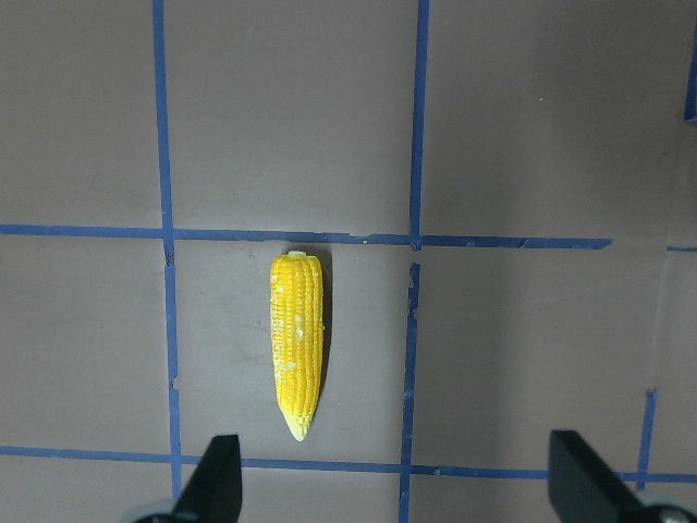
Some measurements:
Q: How far is the corn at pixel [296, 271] displaced vertically from the end effector's aim, in the end effector frame? Measure in inches.
A: Up by 0.7 inches.
Q: How far must you still advance to be level with the corn? Measure in inches.
A: 11.2 inches.
Q: Operator check: the corn left or right of TCP?
A: Left.
